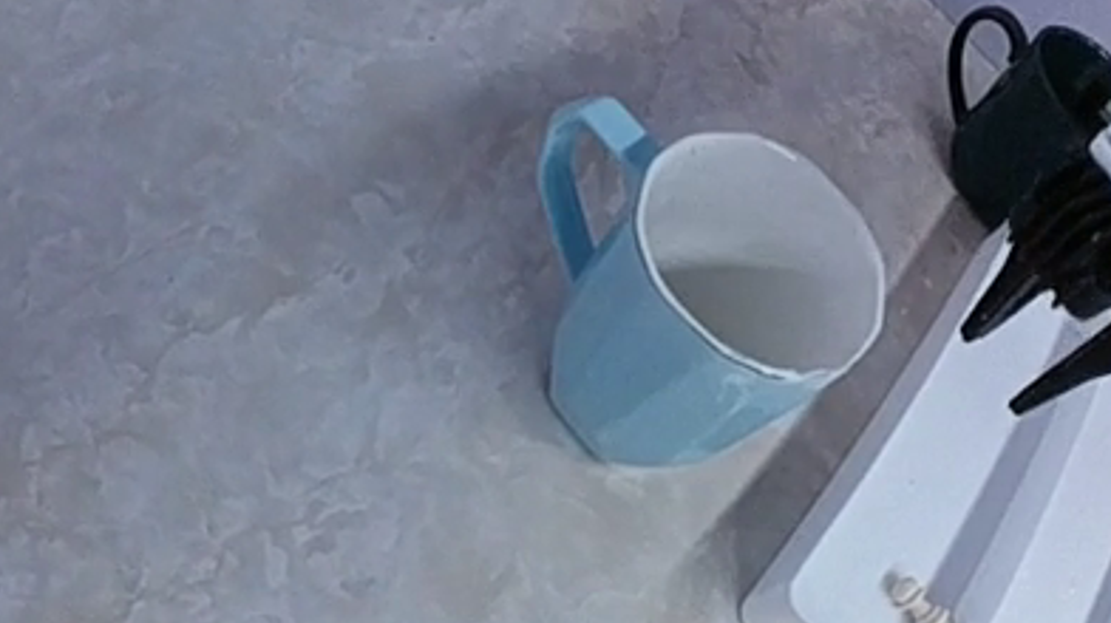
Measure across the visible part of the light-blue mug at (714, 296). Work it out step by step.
Physical span ≈ 9.6 cm
Edges: (706, 134), (723, 448)
Apparent span = √((723 - 706)² + (448 - 134)²) = 314 px
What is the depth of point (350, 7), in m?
0.43
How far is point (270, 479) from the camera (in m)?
0.33
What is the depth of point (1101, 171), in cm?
20.9
